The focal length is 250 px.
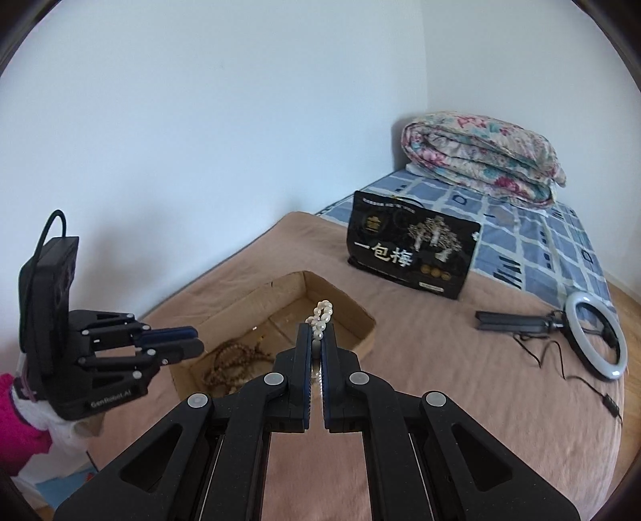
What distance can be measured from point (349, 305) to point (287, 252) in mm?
246

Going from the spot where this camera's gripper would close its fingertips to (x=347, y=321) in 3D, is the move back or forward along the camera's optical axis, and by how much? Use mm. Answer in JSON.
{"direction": "forward", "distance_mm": 234}

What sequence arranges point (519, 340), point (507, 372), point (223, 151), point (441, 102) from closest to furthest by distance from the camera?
1. point (507, 372)
2. point (519, 340)
3. point (223, 151)
4. point (441, 102)

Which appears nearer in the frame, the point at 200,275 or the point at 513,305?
the point at 513,305

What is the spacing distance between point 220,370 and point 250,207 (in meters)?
0.381

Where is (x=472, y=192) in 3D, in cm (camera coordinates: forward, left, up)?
(82.2, -63.4, 30.0)

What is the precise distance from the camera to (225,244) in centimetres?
54.2

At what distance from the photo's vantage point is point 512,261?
47.9cm

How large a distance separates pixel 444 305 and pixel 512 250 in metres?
0.357

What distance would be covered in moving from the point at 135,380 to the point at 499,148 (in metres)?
1.099

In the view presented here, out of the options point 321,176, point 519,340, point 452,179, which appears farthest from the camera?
point 452,179

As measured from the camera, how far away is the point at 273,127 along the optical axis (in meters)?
0.507

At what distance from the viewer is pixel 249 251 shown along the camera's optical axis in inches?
21.91

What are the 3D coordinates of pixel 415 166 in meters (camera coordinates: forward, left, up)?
(0.954, -0.436, 0.436)

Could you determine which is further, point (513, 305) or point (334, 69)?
point (334, 69)

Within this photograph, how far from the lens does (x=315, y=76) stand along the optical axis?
1.703 ft

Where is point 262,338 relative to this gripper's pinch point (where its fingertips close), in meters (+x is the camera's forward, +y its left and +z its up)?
(0.233, 0.083, -0.074)

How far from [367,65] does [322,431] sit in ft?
3.256

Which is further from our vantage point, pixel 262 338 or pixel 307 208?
pixel 307 208

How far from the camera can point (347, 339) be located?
0.354 metres

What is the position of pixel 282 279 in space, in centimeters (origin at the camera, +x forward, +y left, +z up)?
(39.1, 5.3, -2.2)

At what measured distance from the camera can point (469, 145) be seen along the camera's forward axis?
0.754 metres

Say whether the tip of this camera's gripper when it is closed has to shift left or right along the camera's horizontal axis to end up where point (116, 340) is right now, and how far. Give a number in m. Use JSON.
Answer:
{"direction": "left", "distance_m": 0.173}

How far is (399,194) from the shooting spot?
31.92 inches

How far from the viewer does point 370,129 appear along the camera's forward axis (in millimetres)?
799

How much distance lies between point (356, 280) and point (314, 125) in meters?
0.439

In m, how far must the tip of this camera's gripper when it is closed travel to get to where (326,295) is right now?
0.258
